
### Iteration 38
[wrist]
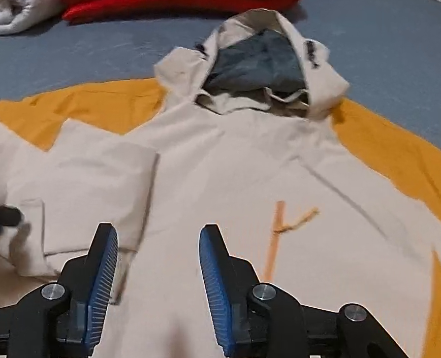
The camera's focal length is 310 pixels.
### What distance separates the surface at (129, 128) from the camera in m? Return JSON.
{"answer_m": 0.374}


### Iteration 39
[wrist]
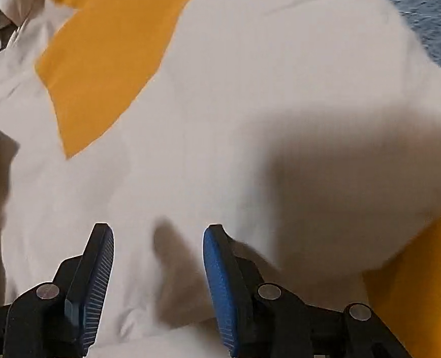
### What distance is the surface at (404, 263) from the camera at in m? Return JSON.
{"answer_m": 0.124}


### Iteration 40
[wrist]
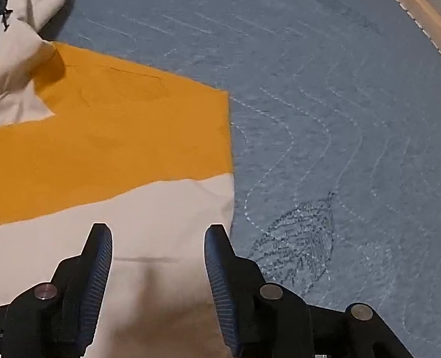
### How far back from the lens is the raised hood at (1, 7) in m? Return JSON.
{"answer_m": 0.248}

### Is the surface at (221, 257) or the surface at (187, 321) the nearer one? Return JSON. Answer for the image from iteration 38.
{"answer": "surface at (221, 257)"}


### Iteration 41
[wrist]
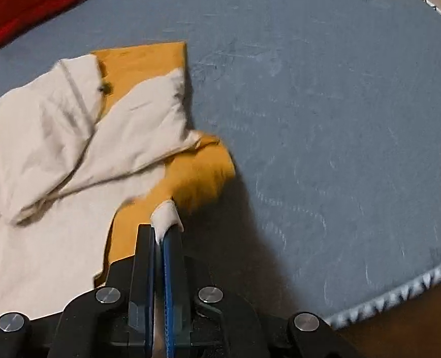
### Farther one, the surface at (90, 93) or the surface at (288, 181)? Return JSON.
{"answer": "surface at (90, 93)"}

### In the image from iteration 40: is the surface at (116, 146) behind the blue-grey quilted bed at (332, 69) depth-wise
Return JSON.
{"answer": false}

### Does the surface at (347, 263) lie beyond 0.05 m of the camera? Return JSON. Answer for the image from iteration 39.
{"answer": true}


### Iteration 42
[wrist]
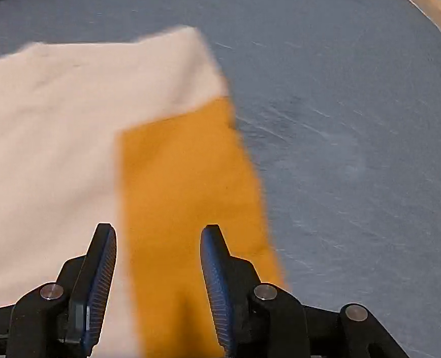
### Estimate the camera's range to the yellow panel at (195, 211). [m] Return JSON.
{"answer_m": 0.267}

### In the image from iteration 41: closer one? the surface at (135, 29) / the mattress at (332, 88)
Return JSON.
{"answer": "mattress at (332, 88)"}

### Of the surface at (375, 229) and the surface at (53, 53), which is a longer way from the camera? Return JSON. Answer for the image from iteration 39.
{"answer": "surface at (53, 53)"}

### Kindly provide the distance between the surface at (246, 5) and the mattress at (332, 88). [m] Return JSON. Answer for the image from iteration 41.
{"answer_m": 0.301}

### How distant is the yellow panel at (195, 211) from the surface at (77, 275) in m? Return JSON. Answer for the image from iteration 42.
{"answer_m": 0.182}

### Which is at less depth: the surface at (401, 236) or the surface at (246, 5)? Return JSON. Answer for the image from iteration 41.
{"answer": "surface at (401, 236)"}

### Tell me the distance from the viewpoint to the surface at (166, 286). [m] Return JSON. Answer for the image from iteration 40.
{"answer_m": 0.214}

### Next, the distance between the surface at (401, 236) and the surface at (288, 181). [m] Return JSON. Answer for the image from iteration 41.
{"answer_m": 0.163}

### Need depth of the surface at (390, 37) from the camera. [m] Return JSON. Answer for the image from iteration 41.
{"answer_m": 0.474}

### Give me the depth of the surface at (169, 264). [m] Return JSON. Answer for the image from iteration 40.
{"answer_m": 0.224}

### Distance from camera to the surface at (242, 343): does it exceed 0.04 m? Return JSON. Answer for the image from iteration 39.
{"answer": true}

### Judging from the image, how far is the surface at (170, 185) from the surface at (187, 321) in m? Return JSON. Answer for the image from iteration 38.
{"answer_m": 0.140}

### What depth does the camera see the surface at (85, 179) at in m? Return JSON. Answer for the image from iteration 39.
{"answer_m": 0.182}

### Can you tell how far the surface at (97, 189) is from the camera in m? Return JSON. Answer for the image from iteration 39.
{"answer_m": 0.179}

